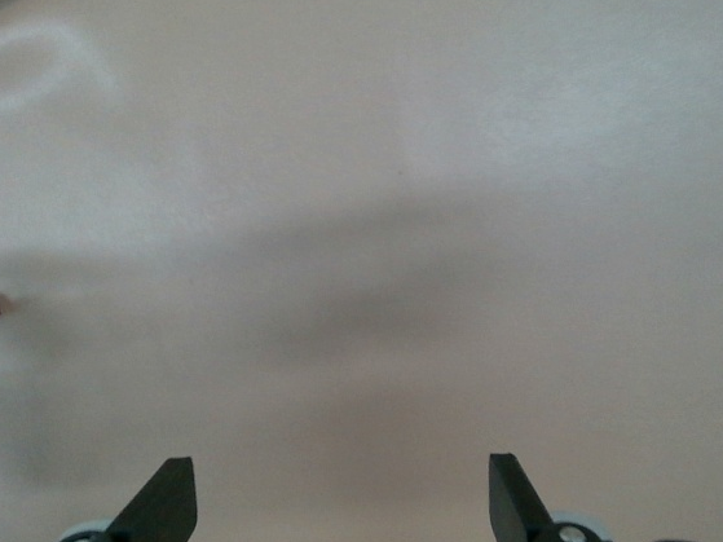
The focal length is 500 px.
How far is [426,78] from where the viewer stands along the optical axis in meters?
0.436

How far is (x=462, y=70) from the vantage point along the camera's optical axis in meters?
0.428

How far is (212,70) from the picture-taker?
0.476 m

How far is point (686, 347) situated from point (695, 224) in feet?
0.359

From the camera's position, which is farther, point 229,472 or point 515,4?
point 229,472

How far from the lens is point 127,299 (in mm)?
552

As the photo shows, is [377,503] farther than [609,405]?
Yes

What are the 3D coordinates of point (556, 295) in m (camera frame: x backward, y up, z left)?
(-0.448, -0.022, -0.177)

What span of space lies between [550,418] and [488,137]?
27.1cm

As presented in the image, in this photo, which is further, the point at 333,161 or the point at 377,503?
the point at 377,503

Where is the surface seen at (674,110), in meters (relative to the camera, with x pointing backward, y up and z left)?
(-0.397, 0.130, -0.253)

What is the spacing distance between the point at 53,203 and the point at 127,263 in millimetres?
103

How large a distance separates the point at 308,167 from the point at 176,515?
378mm

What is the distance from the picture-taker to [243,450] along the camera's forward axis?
0.560 meters

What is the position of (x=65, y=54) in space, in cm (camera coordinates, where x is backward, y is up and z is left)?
(-50.5, 21.5, 29.4)

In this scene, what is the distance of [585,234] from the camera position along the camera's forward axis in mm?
432

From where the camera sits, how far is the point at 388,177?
1.511 ft

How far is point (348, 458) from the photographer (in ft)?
1.744

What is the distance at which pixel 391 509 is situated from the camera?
53.3 cm

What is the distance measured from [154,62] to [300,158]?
0.171 meters

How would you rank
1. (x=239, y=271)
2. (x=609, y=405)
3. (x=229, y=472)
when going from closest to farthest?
(x=609, y=405), (x=239, y=271), (x=229, y=472)

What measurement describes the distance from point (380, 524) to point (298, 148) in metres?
0.406

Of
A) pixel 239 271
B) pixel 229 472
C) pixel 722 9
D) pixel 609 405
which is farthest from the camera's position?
pixel 229 472
